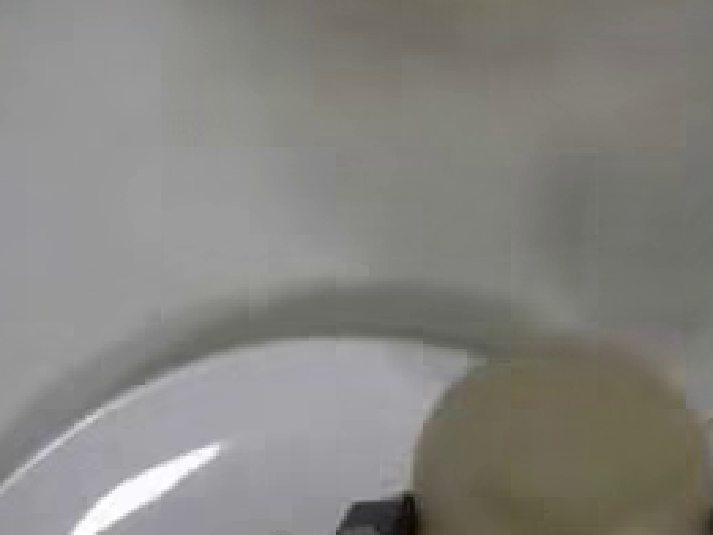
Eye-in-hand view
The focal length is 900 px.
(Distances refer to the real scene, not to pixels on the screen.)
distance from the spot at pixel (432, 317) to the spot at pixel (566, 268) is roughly 6.1 centimetres
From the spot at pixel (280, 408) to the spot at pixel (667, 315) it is 16.5 centimetres.
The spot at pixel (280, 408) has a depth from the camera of 35.3 centimetres.
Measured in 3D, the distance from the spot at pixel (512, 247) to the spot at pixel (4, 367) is 20.7 centimetres.
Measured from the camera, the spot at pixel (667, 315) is 36.6 centimetres away.
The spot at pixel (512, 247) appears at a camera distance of 37.5 centimetres.
